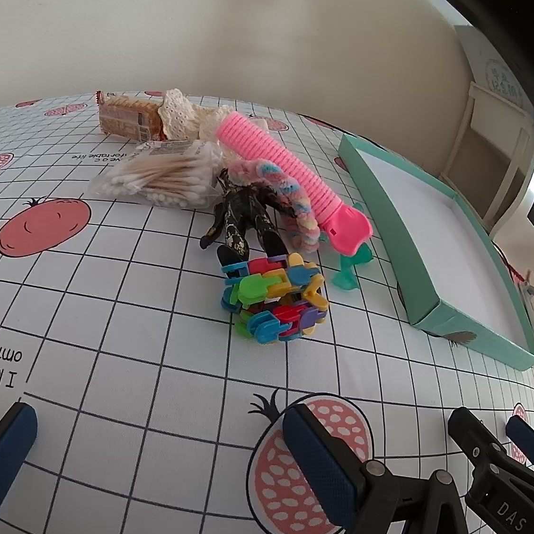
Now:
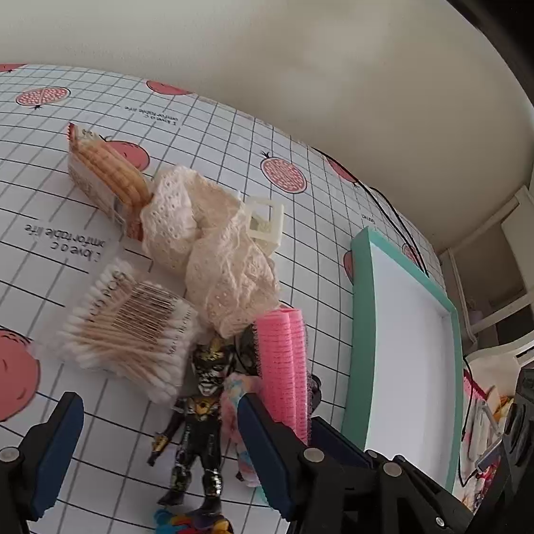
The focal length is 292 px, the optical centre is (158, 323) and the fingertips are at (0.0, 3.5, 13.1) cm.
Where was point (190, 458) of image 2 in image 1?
[241, 227]
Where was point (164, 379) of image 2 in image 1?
[198, 176]
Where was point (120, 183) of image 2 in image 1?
[140, 106]
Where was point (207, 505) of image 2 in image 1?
[269, 244]
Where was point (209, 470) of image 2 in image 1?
[258, 216]
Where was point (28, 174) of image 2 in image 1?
[68, 139]
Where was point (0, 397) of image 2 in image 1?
[52, 233]
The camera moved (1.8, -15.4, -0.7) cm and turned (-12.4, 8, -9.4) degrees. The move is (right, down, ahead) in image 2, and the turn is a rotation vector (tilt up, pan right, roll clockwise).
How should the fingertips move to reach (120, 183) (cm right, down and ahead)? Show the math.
In image 1: (140, 106)
Lens distortion: too large to triangulate
Estimated depth ~ 17.2 cm
Right of the camera ~ -2.4 cm
Down from the camera ~ -9.0 cm
Offset = (right, down, depth) - fingertips = (-2.4, -9.0, 17.2) - (0.0, 3.5, 13.1) = (-2.4, -12.5, 4.1) cm
Between the fingers? no
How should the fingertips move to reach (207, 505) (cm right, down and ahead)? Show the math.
In image 1: (269, 244)
Lens distortion: too large to triangulate
Estimated depth ~ 13.4 cm
Right of the camera ~ 2.7 cm
Down from the camera ~ 9.8 cm
Offset = (right, down, depth) - fingertips = (2.7, 9.8, 13.4) - (0.0, 3.5, 13.1) = (2.7, 6.3, 0.3) cm
Between the fingers? no
